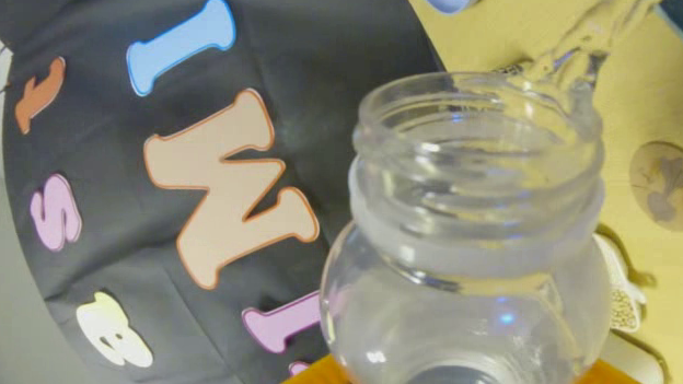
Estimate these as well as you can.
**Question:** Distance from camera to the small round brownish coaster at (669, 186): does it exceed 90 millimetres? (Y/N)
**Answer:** Y

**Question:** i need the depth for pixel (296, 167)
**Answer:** around 681 millimetres

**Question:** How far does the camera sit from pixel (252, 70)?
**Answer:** around 686 millimetres

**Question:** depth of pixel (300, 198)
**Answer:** around 681 millimetres

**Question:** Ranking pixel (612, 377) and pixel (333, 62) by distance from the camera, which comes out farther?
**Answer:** pixel (333, 62)

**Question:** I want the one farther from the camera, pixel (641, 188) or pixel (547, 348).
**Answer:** pixel (641, 188)

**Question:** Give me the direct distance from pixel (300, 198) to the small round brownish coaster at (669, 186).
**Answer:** around 589 millimetres

